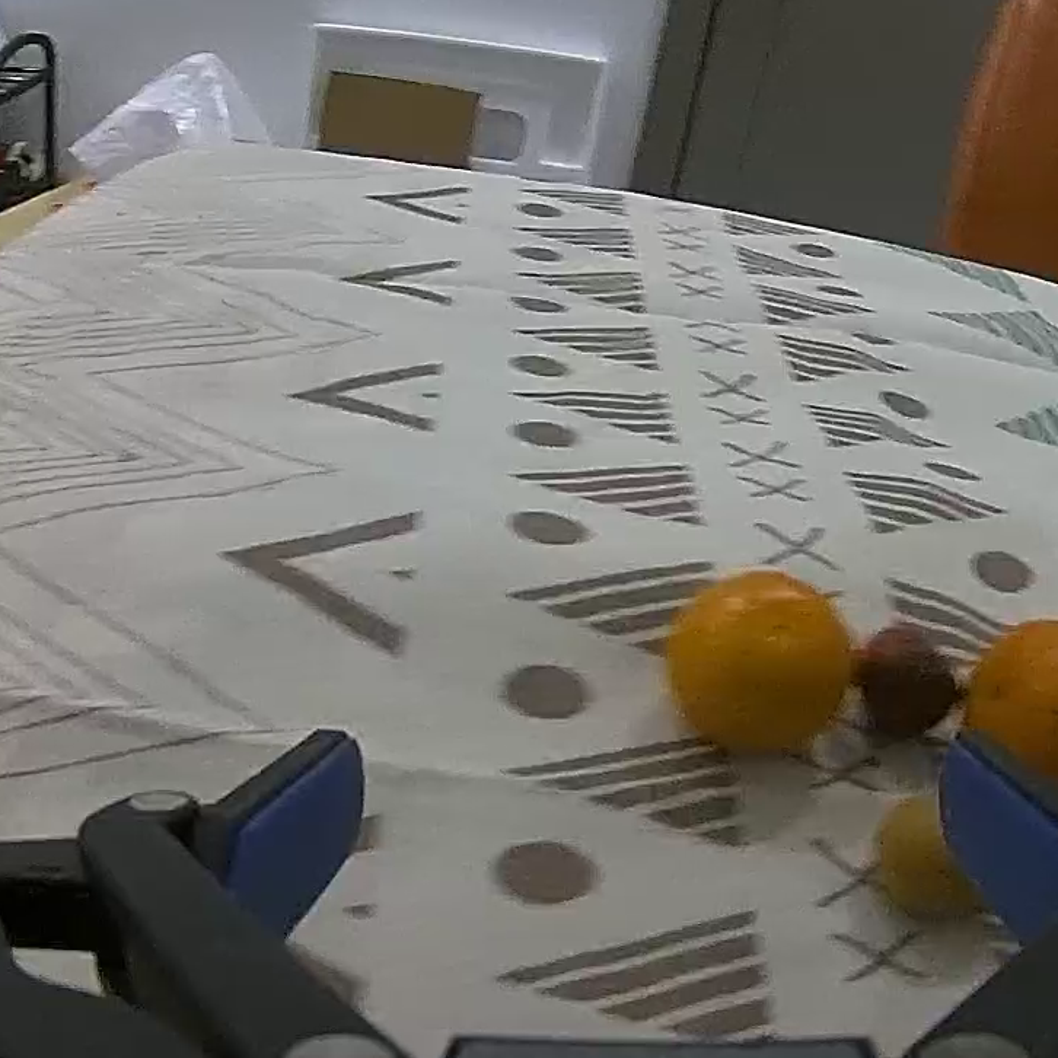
Does the small orange near (761, 657) measure wider than 3.5 in across?

Nope.

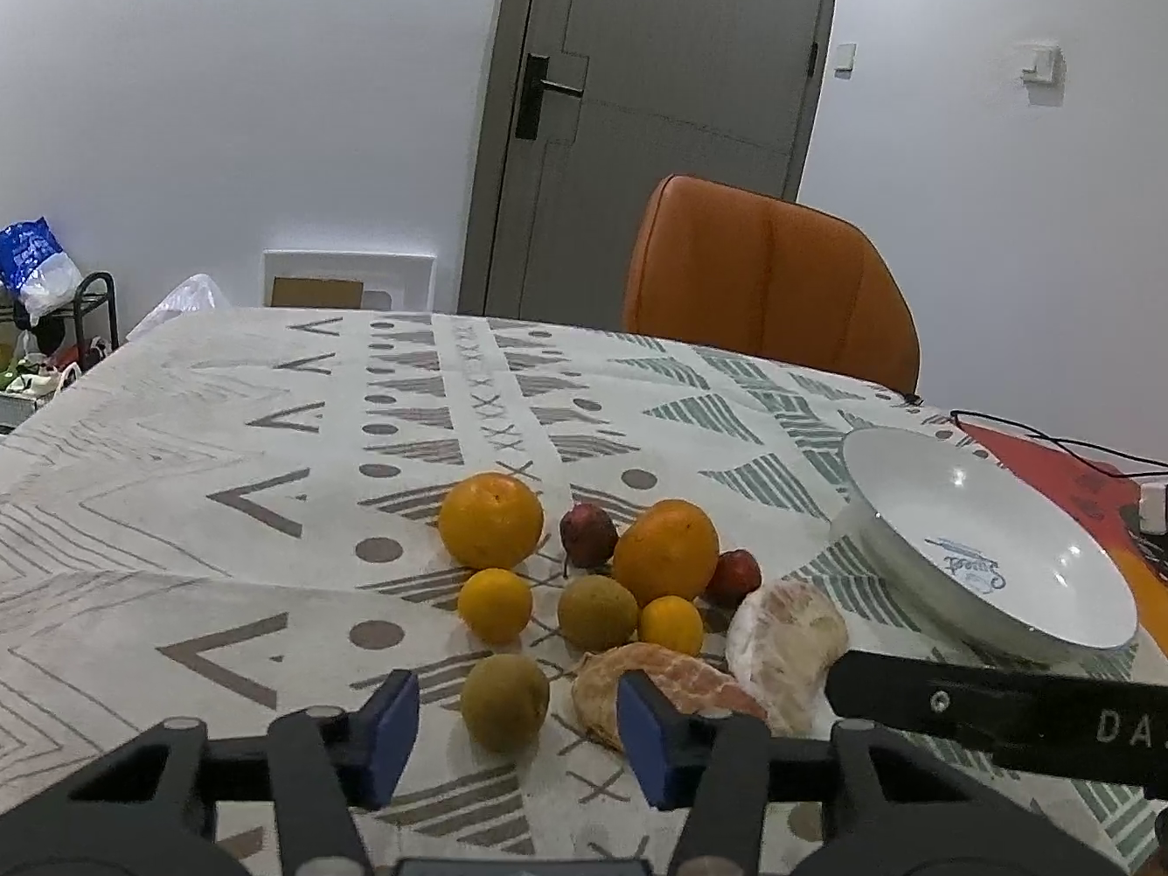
Does the small round brownish-green fruit near (506, 689) measure wider than 2 in across?

Nope.

